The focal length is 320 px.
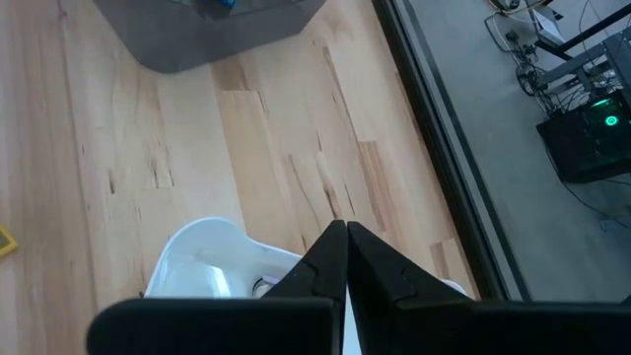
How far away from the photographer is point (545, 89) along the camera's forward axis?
2596 mm

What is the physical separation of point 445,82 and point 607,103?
1.03 m

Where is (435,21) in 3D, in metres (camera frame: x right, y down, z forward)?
(0.855, -1.125, 2.269)

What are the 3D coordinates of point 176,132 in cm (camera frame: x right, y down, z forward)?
(-10.4, -3.5, 24.1)

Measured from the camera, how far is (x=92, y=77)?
225mm

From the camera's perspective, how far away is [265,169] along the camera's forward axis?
0.27 m

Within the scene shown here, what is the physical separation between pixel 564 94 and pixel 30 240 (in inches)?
130.69

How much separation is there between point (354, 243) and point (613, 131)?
2.69 metres

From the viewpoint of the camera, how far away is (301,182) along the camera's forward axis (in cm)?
27.6

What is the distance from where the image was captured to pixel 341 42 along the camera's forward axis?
0.36m

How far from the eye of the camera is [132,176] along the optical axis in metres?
0.22

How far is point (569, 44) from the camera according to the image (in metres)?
2.63

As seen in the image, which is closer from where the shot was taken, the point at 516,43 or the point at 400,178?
the point at 400,178

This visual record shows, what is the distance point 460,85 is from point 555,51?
1255 mm

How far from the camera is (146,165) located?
22.3 cm

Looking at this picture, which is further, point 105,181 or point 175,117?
point 175,117
